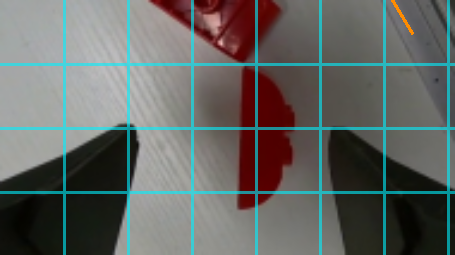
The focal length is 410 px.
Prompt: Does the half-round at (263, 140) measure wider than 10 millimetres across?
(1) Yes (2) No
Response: (1)

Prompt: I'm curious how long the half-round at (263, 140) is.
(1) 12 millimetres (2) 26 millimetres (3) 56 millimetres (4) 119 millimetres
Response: (3)

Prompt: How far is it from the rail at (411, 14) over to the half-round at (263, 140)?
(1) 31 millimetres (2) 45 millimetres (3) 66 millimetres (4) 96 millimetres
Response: (4)

